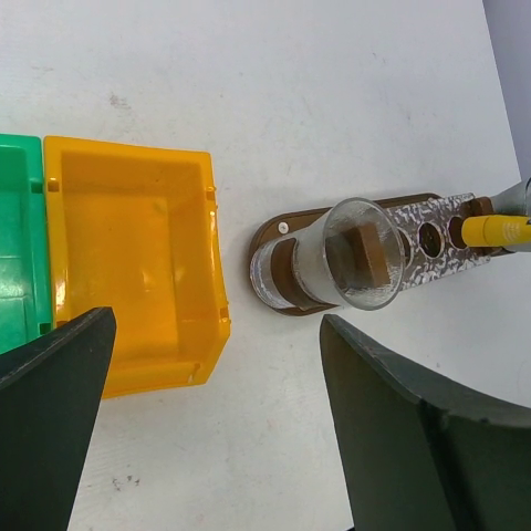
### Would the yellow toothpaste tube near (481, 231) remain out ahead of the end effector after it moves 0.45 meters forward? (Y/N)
N

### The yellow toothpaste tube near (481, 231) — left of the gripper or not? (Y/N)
N

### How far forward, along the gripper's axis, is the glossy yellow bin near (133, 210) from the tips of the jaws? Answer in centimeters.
Depth-wise, along the approach, the glossy yellow bin near (133, 210) lies in front of the fingers by 19.5 centimeters.

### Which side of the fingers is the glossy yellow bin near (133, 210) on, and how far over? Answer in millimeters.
The arm's lateral step to align the jaws with the glossy yellow bin near (133, 210) is 81 millimeters to the left.

